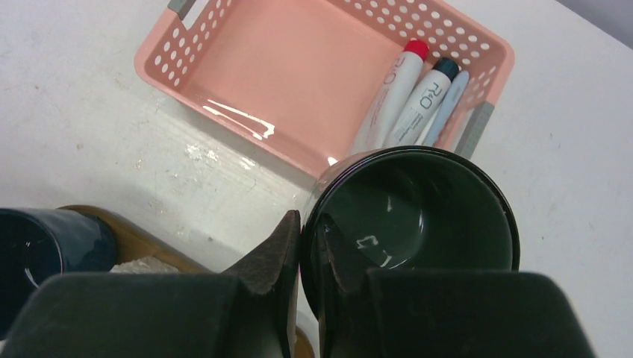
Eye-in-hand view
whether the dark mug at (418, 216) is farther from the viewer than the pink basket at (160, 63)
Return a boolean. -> False
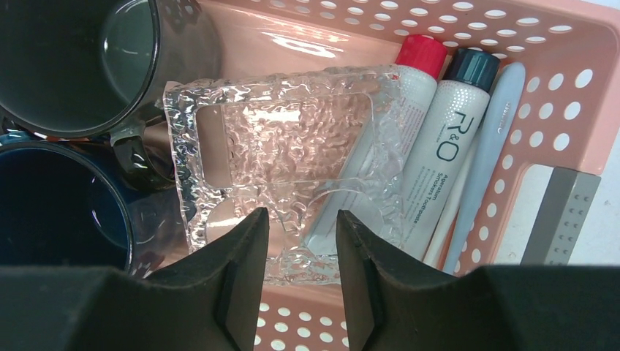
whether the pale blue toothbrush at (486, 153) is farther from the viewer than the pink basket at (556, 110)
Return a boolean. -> True
